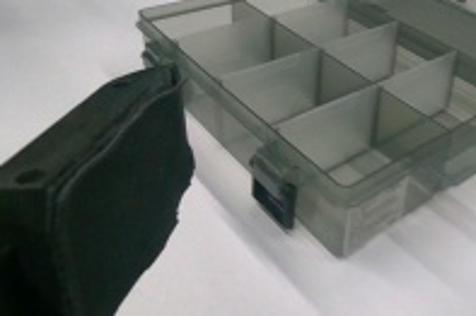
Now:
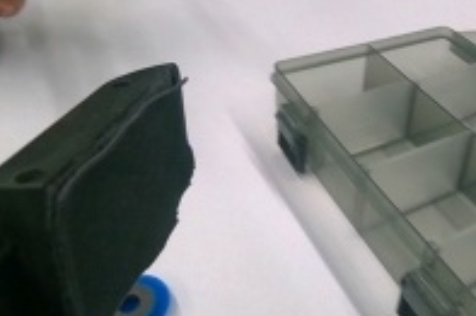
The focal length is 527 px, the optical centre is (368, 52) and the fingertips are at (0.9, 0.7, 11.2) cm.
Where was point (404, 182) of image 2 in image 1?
[262, 97]
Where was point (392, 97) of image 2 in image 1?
[253, 33]
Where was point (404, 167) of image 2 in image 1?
[258, 80]
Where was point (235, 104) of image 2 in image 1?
[108, 60]
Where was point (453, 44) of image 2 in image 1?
out of view
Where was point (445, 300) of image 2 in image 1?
[283, 166]
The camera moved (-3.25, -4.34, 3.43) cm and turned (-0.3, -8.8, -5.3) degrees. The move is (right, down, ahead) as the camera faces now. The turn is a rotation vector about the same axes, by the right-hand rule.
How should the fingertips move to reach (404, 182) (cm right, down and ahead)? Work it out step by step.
Same point in image 1: (262, 97)
Lens distortion: small
With the camera's turn undone = (262, 97) rotated by (0.3, 8.8, 5.3) degrees = (341, 87)
Parallax in y = 87 − 182 = -95 px
Pixels from centre = 87 − 52 = 35 px
Depth = (focal length × move down − pixels from centre × move ahead) / parallax = (527 × (-4.34) − 35 × 3.43) / (-95) = (-2287.18 − 120.05) / (-95) = -2407.23 / (-95) = 25.3 cm
Right of the camera = (x − centre x) × depth / focal length = (404 − 368) × 25.3 / 527 = 1.7 cm
Down from the camera = (y − centre y) × depth / focal length = (182 − 52) × 25.3 / 527 = 6.2 cm
Offset = (right, down, depth) − fingertips = (1.7, 6.2, 25.3) − (0.9, 0.7, 11.2) = (0.8, 5.5, 14.1) cm
Between the fingers? no
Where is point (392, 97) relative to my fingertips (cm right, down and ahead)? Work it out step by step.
Same point in image 1: (253, 33)
Lens distortion: small
With the camera's turn undone = (253, 33) rotated by (0.3, 8.8, 5.3) degrees = (338, 24)
Parallax in y = 24 − 97 = -73 px
Pixels from centre = 24 − 52 = -28 px
Depth = (focal length × move down − pixels from centre × move ahead) / parallax = (527 × (-4.34) − (-28) × 3.43) / (-73) = (-2287.18 − (-96.04)) / (-73) = -2191.14 / (-73) = 30.0 cm
Right of the camera = (x − centre x) × depth / focal length = (392 − 368) × 30.0 / 527 = 1.4 cm
Down from the camera = (y − centre y) × depth / focal length = (97 − 52) × 30.0 / 527 = 2.6 cm
Offset = (right, down, depth) − fingertips = (1.4, 2.6, 30.0) − (0.9, 0.7, 11.2) = (0.5, 1.9, 18.8) cm
Between the fingers? no
